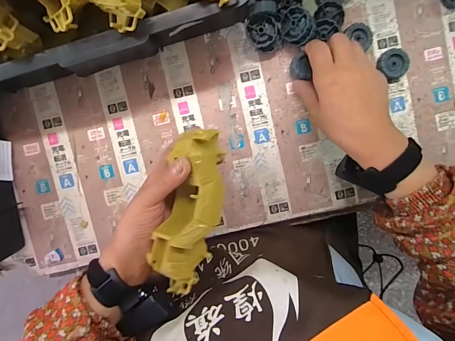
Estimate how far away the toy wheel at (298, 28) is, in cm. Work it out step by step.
Opposite edges: (298, 6), (298, 46)
True size ≈ 5.2 cm
Size in pixels = 46 - 6 = 40 px
Focal length ≈ 290 px
Depth = focal length * true size / size in pixels = 290 * 5.2 / 40 = 37.7 cm
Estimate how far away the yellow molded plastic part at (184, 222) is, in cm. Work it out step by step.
Opposite edges: (206, 129), (173, 293)
True size ≈ 18.0 cm
Size in pixels = sqrt((206 - 173)^2 + (293 - 129)^2) = 167 px
Depth = focal length * true size / size in pixels = 290 * 18.0 / 167 = 31.3 cm
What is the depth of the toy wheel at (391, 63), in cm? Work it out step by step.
Opposite edges: (381, 72), (406, 52)
True size ≈ 4.2 cm
Size in pixels = sqrt((406 - 381)^2 + (72 - 52)^2) = 32 px
Depth = focal length * true size / size in pixels = 290 * 4.2 / 32 = 38.1 cm
